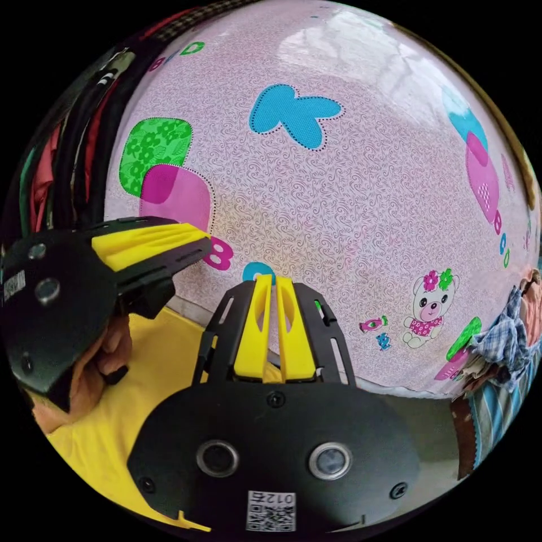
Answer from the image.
Prompt: closest to cam between pixel (393, 292) and pixel (393, 374)?
Response: pixel (393, 292)

Prompt: Give me the difference in range between pixel (234, 257) and pixel (227, 335), the first being farther.
Response: 116 millimetres

Prompt: Is it pixel (412, 269) or pixel (325, 158) that's closer to the camera?
Response: pixel (325, 158)

Prompt: From the camera, how far is pixel (273, 263)?
Response: 183 millimetres

